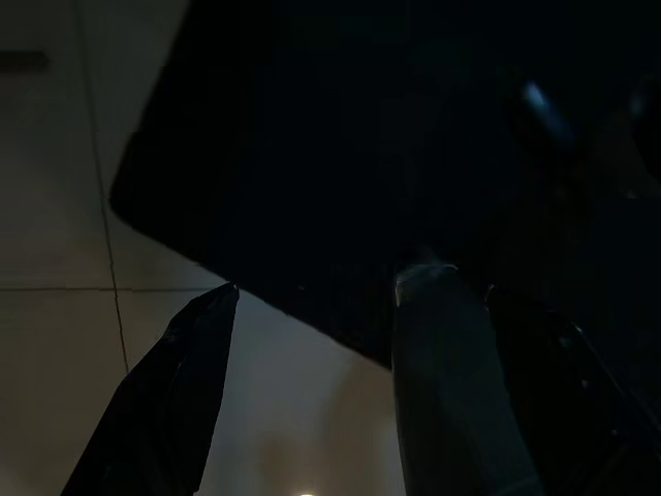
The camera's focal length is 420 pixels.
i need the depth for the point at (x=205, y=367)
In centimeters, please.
8.6 cm
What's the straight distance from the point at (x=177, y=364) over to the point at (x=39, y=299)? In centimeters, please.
87.4 cm
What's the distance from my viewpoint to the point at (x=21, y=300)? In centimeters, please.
78.2 cm
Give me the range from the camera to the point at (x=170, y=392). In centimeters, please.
7.2 cm
